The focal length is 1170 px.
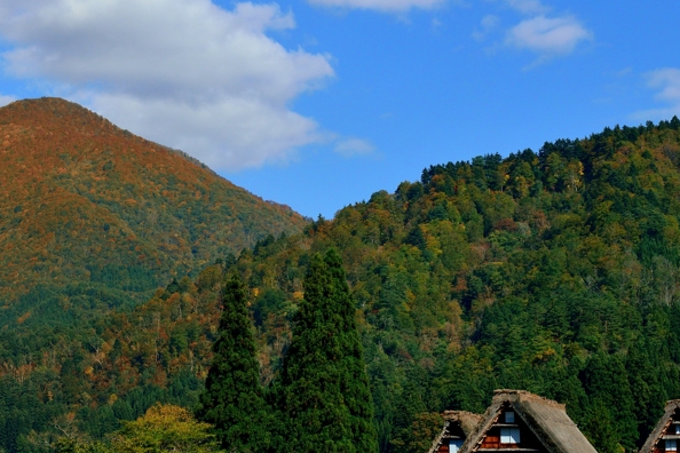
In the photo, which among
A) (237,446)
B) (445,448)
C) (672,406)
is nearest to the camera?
(237,446)

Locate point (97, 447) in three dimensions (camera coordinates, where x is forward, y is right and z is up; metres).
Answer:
(50.21, -10.44, -9.56)

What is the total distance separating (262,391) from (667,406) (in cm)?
3242

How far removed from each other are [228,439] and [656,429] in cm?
3449

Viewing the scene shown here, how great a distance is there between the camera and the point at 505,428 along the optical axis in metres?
52.9

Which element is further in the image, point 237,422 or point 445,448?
point 445,448

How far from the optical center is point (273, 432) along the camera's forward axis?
180ft

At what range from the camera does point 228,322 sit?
56.4 meters

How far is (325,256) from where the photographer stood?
199ft

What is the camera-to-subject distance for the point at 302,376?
56196 millimetres

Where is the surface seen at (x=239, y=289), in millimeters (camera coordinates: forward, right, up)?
(58300, -5005, -3173)

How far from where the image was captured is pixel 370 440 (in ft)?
187

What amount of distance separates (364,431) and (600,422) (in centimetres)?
2183

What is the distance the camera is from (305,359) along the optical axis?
56.4 meters

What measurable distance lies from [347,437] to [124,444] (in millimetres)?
10910

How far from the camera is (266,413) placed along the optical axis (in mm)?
55141

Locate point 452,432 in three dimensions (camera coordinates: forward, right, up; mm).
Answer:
(62711, 5934, -10924)

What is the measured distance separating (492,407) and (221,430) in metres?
12.4

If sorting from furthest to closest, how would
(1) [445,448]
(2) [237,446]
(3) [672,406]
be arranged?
(3) [672,406] > (1) [445,448] > (2) [237,446]

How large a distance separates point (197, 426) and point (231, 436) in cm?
309

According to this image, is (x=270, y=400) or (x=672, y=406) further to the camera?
(x=672, y=406)

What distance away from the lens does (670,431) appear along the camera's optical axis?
3008 inches
